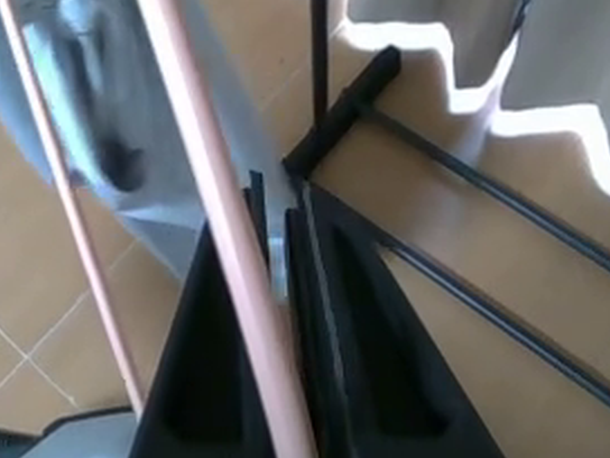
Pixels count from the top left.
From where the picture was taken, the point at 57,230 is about 108 centimetres away.
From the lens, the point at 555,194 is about 106 centimetres away.
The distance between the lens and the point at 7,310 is 103 centimetres.
